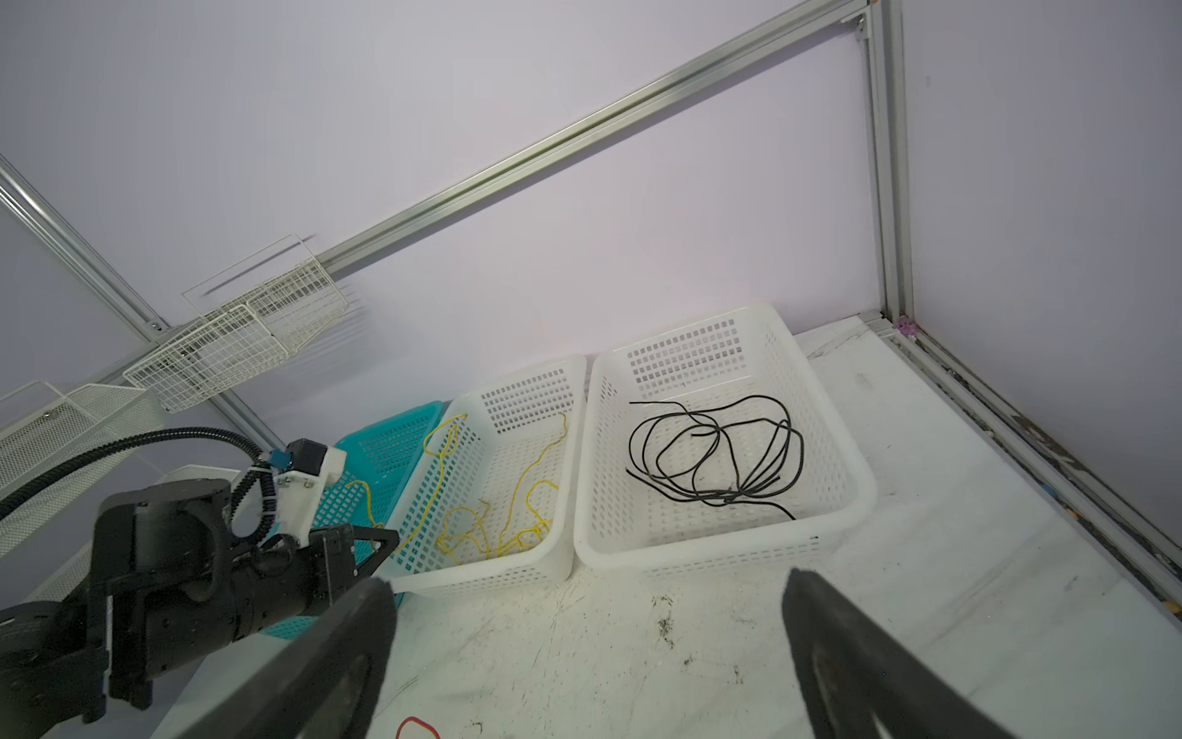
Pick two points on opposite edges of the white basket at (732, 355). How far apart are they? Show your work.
Actual size: about 26.8 cm
Edges: (581, 455), (844, 425)
Size in the image = sqrt((844 - 581)^2 + (455 - 425)^2) = 265 px
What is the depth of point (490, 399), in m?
0.740
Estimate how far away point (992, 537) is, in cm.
35.7
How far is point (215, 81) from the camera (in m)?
0.553
